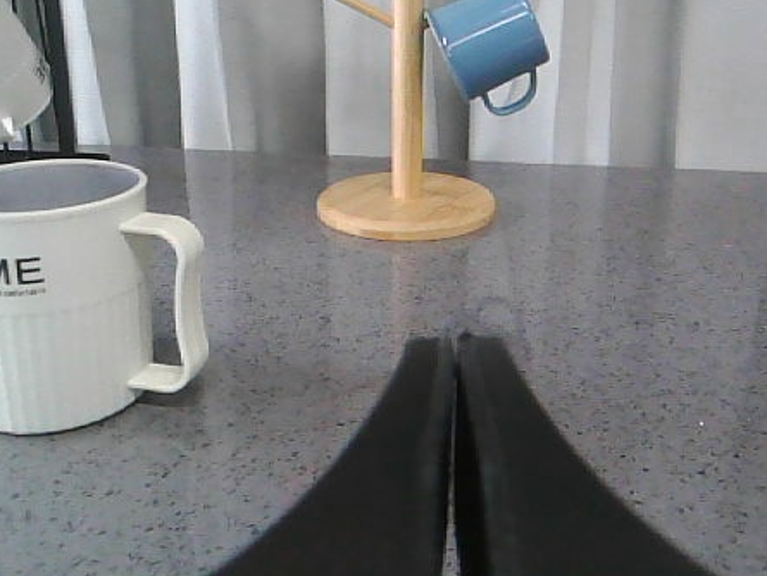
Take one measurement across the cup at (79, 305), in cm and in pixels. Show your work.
Real size ≈ 12.1 cm
Opposite edges: (53, 160), (101, 420)
Size in pixels = sqrt((101 - 53)^2 + (420 - 160)^2) = 264 px
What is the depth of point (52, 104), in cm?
70.5
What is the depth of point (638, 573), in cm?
6.3
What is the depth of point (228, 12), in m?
0.75
